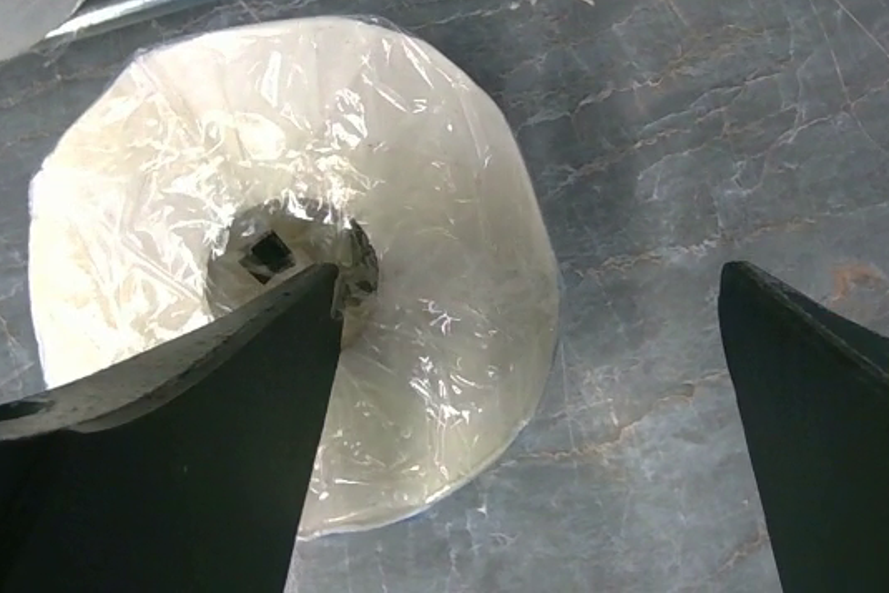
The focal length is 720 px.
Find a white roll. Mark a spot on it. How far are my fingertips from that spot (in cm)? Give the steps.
Where the fingertips would meet: at (532, 279), depth ≈ 14.9 cm
White roll: at (289, 128), depth ≈ 14.6 cm
Forward = object depth − fingertip depth = 14.6 − 14.9 = -0.3 cm
Right of the fingertips ≈ -5.0 cm
Down from the fingertips ≈ -3.1 cm
Total distance = √(forward² + right² + down²) = √((-0.3)² + (-5.0)² + (-3.1)²) = 5.9 cm
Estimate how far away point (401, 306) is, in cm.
14.6
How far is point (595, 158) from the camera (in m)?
0.253
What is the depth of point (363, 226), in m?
0.147
